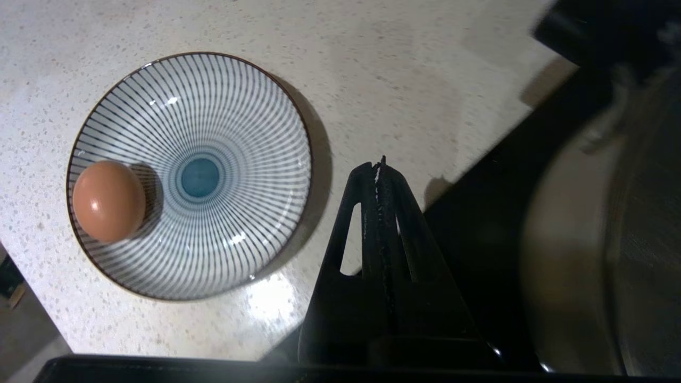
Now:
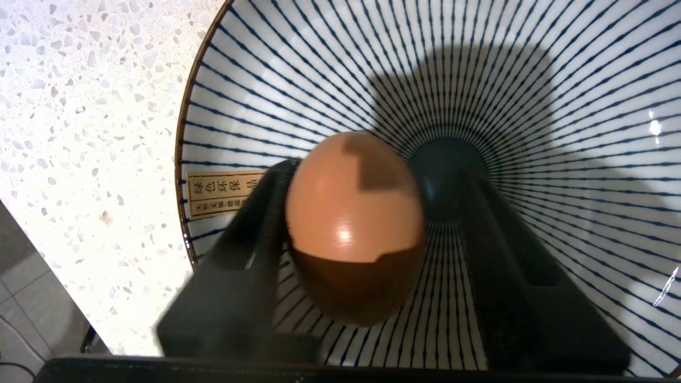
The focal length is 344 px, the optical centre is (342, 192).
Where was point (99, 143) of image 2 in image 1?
[37, 188]
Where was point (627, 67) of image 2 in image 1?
[258, 117]
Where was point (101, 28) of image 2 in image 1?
[42, 138]
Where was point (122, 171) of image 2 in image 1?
[47, 199]
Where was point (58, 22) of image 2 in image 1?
[23, 138]
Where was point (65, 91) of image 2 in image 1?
[24, 167]
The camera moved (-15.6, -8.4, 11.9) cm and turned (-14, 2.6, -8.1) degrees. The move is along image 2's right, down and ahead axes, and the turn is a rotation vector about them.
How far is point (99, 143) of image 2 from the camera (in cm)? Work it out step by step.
Same point in image 1: (37, 188)
Lens distortion: small
Without the rotation = (37, 188) rotated by (14, -2.6, 8.1) degrees = (1, 51)
Shift in x = 1 - 99 = -98 px
Pixels from centre = 1 - 342 = -341 px
Depth = (focal length · move right - pixels from centre · move ahead) / shift = (344 · (-15.6) - (-341) · 11.9) / (-98) = (-5366.4 - (-4057.9)) / (-98) = -1308.5 / (-98) = 13.4 cm
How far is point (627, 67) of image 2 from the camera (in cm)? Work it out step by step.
Same point in image 1: (258, 117)
Lens distortion: small
Without the rotation = (258, 117) rotated by (14, -2.6, 8.1) degrees = (251, 7)
Shift in x = 251 - 627 = -376 px
Pixels from centre = 251 - 342 = -91 px
Depth = (focal length · move right - pixels from centre · move ahead) / shift = (344 · (-15.6) - (-91) · 11.9) / (-376) = (-5366.4 - (-1082.9)) / (-376) = -4283.5 / (-376) = 11.4 cm
